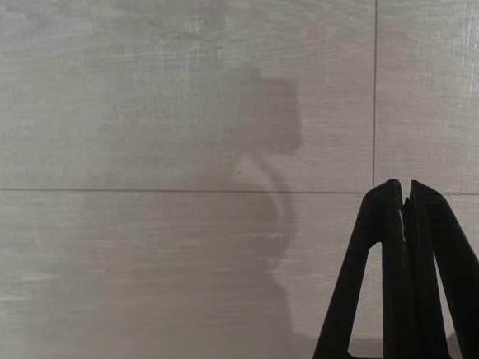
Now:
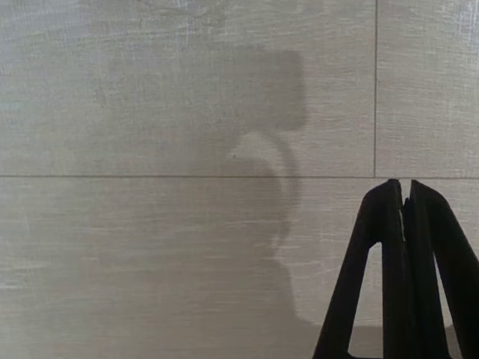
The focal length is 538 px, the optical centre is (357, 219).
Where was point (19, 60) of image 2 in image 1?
[38, 80]
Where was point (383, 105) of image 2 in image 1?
[382, 124]
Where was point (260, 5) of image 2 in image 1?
[267, 30]
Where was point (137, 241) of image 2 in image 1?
[143, 254]
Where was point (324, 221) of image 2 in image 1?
[324, 235]
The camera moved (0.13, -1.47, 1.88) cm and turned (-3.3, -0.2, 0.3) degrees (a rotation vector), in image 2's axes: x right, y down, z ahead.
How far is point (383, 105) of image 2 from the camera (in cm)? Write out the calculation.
Match in image 1: (382, 124)
Lens distortion: small
Without the rotation = (382, 124) rotated by (3.3, 0.2, -0.3) degrees = (384, 92)
Shift in y = 92 - 105 = -13 px
Pixels from centre = 92 - 219 = -127 px
Depth = (focal length * move down - pixels from centre * move ahead) / shift = (538 * (-1.47) - (-127) * 1.88) / (-13) = (-790.86 - (-238.76)) / (-13) = -552.1 / (-13) = 42.5 cm
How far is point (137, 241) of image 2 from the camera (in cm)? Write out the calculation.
Match in image 1: (143, 254)
Lens distortion: small
Without the rotation = (143, 254) rotated by (3.3, 0.2, -0.3) degrees = (146, 224)
Shift in y = 224 - 241 = -17 px
Pixels from centre = 224 - 219 = 5 px
Depth = (focal length * move down - pixels from centre * move ahead) / shift = (538 * (-1.47) - 5 * 1.88) / (-17) = (-790.86 - 9.4) / (-17) = -800.26 / (-17) = 47.1 cm
